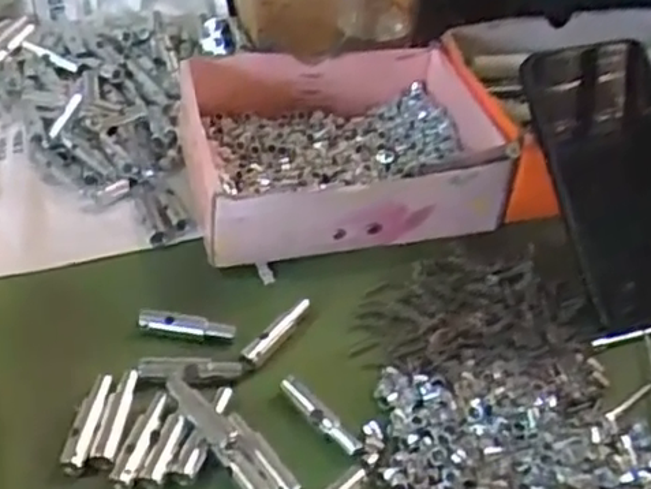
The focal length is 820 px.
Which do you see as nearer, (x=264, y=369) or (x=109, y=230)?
(x=264, y=369)

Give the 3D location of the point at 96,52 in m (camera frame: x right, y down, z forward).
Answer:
(-0.170, -0.143, 0.598)

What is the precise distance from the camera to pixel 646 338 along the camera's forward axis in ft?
1.402

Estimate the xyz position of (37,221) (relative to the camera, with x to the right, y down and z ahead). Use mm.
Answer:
(-173, -14, 481)

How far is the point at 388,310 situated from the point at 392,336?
1.7 centimetres

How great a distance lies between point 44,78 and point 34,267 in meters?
0.180

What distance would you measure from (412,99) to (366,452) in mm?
255

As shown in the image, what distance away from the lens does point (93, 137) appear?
51.8cm

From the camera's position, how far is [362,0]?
0.563 meters

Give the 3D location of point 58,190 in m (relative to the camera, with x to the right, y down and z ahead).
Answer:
(-0.167, -0.034, 0.500)

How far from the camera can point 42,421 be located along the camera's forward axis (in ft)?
1.263

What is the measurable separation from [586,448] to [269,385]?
0.150 metres

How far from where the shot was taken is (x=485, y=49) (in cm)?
55.5

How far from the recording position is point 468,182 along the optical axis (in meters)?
0.445

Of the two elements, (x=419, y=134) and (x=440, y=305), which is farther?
(x=419, y=134)

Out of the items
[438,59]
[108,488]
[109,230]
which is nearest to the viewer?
[108,488]

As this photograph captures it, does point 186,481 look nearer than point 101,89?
Yes

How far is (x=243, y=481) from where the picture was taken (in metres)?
0.359

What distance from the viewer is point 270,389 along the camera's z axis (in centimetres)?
40.2

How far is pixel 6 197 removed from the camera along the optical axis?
0.495 meters

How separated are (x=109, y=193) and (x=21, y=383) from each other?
5.35 inches

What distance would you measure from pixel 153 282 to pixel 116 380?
0.069 meters

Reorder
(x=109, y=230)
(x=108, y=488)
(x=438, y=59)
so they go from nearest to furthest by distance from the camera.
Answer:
1. (x=108, y=488)
2. (x=109, y=230)
3. (x=438, y=59)
